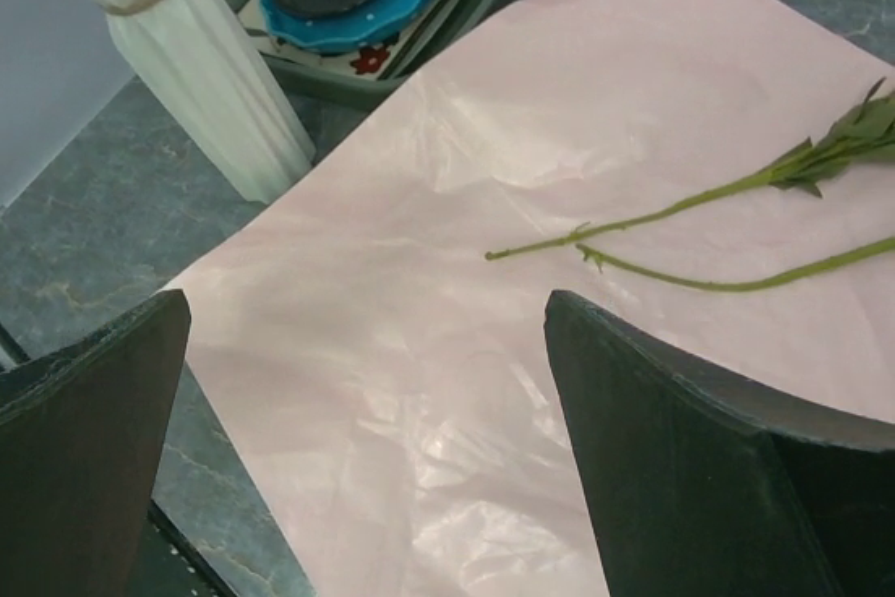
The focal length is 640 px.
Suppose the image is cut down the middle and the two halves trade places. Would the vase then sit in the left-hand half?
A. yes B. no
B
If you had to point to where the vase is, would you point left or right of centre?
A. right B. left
B
